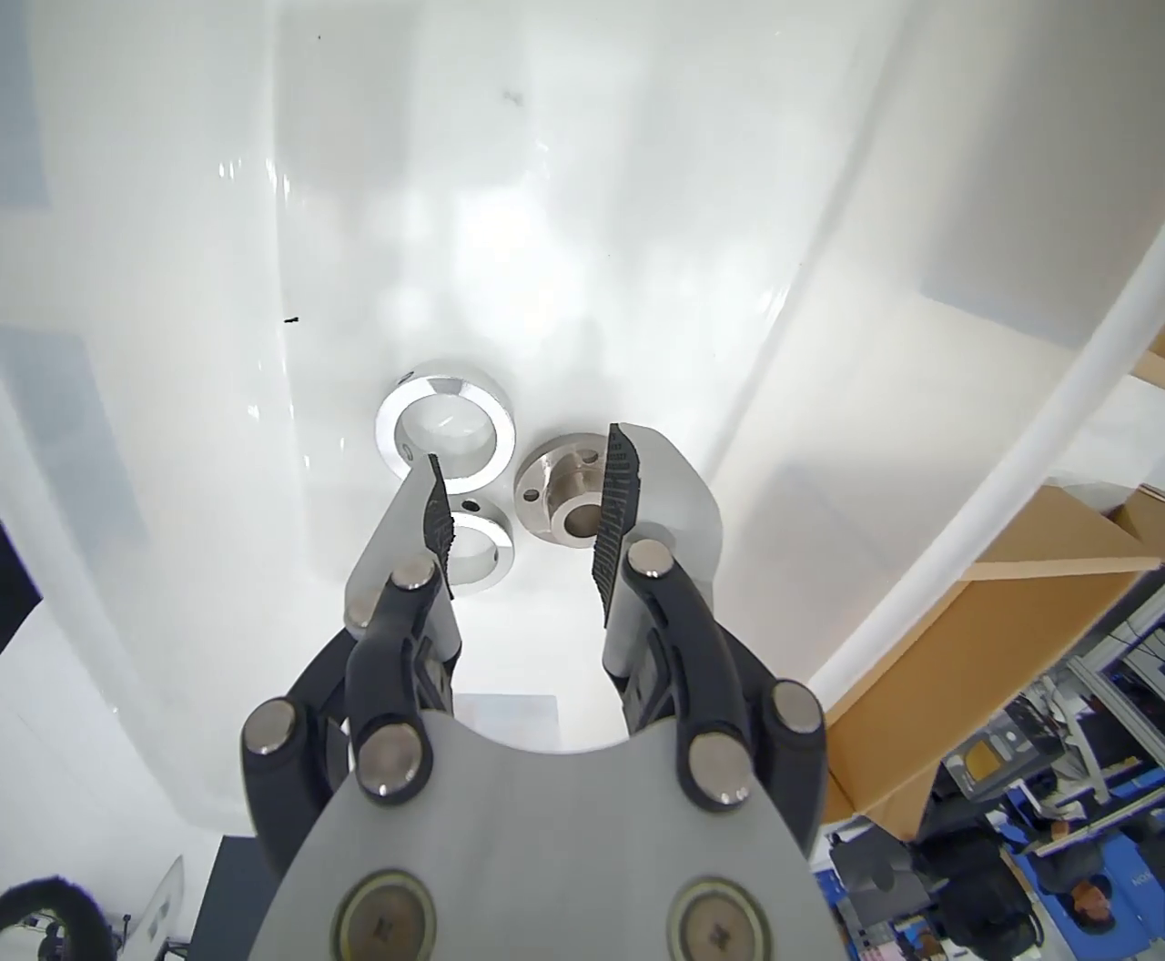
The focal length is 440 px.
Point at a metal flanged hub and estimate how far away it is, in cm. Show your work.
Location: (560, 479)
Edge pixels: (553, 543), (563, 436)
Span in the image = √((563 - 553)² + (543 - 436)²) = 107 px
Actual span ≈ 4.4 cm
Depth = focal length × actual span / span in the image = 440 × 4.4 / 107 = 18.1 cm
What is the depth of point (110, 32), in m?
0.10
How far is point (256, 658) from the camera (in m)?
0.23
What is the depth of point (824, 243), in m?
0.15
